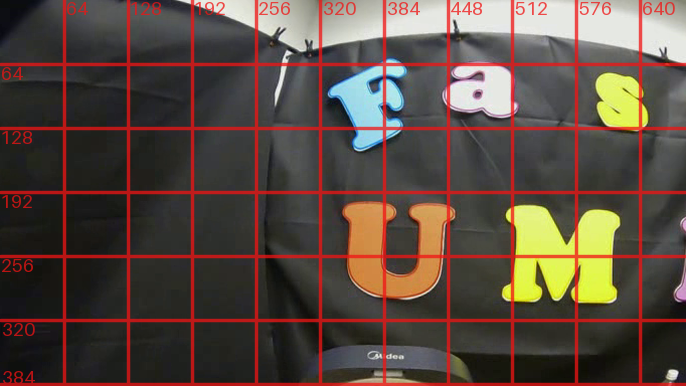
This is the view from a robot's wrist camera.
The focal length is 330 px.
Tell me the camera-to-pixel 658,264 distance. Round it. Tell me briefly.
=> It's about 52cm away.
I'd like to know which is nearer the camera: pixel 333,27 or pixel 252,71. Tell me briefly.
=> Looks like pixel 252,71.
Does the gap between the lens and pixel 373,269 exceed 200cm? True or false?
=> false
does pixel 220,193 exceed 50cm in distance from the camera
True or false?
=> true
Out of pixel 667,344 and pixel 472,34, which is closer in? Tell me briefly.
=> That would be pixel 667,344.
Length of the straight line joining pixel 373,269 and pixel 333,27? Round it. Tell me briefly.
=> The distance is about 107cm.
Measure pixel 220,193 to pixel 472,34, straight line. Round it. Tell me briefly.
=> My estimate is 97cm.
